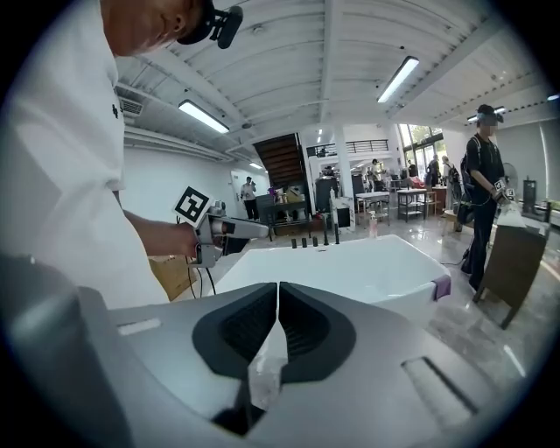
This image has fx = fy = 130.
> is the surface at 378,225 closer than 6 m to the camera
yes
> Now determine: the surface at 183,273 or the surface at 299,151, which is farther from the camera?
I think the surface at 299,151.
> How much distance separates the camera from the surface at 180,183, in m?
Roughly 2.55 m from the viewpoint.
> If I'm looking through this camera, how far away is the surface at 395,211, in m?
The surface at 395,211 sits about 3.02 m away.
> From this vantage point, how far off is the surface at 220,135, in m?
It's 2.84 m away.
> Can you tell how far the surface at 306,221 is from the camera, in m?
Depth: 2.99 m.
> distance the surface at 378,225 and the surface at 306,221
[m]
About 1.84 m.
